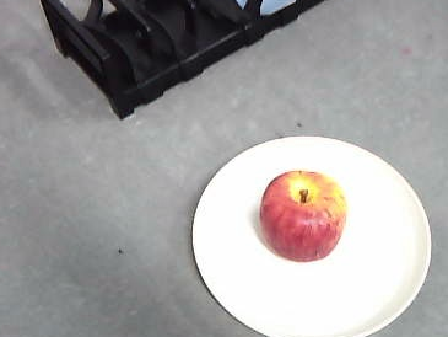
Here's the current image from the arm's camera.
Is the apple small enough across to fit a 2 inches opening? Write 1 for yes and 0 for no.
0
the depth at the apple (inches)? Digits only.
17.5
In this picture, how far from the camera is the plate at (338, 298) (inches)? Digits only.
18.2
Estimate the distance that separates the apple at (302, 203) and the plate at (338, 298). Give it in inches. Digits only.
3.3
